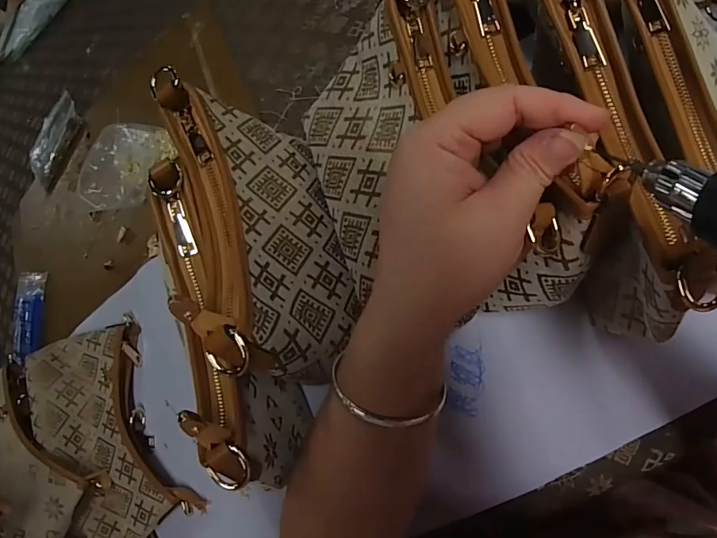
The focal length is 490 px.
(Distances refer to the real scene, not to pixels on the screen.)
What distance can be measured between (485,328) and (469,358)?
0.084ft

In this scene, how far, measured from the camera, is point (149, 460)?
428mm

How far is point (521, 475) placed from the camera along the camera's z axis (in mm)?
315

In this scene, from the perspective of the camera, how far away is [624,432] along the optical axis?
290 mm

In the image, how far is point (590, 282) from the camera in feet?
0.964

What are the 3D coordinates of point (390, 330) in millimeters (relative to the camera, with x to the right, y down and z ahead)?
(13, 25, 203)

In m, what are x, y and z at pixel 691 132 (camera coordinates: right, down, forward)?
(0.170, -0.079, 0.208)

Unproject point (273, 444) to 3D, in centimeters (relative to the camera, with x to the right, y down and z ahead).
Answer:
(-5.7, 10.4, 28.6)

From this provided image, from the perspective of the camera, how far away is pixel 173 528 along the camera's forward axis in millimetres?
422

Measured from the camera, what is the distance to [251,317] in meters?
0.249

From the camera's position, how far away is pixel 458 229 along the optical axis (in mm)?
175

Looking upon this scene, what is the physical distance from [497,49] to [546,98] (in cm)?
10.8

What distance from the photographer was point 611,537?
314 mm

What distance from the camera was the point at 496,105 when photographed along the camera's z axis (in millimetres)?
174
